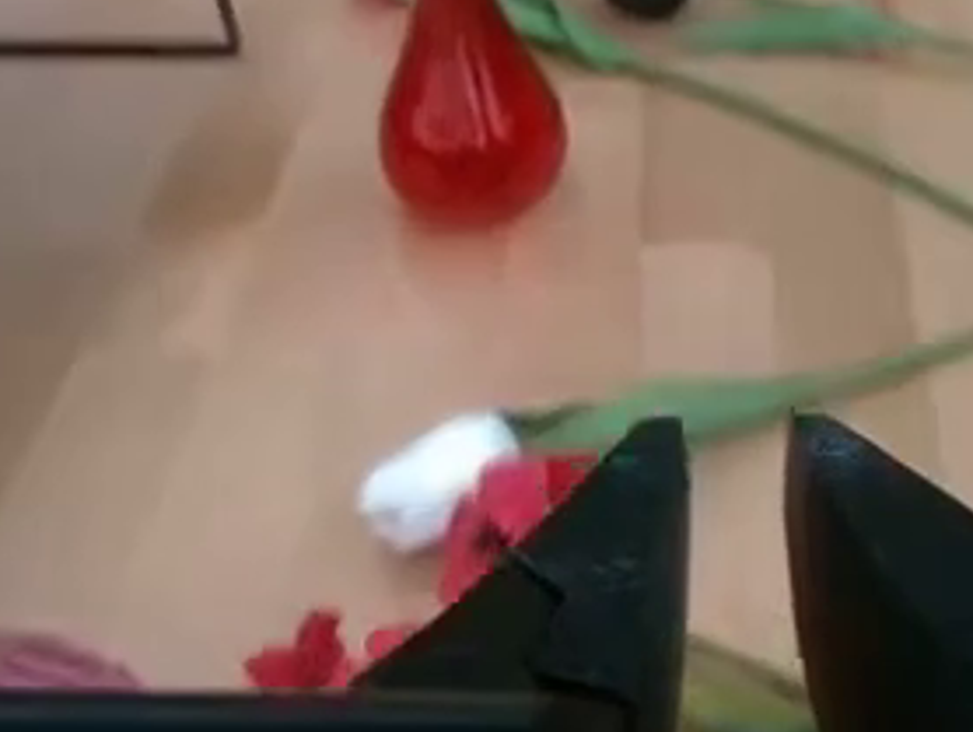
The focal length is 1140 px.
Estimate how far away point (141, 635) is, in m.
0.310
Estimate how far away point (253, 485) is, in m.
0.344
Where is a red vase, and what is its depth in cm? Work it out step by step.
Position in the image: (470, 117)
Edges: (397, 70), (540, 70)
Apparent size = 540 - 397 = 143 px
Real size ≈ 4.9 cm
Distance = focal length * real size / apparent size = 1140 * 4.9 / 143 = 39.1 cm
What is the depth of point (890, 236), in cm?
41.4
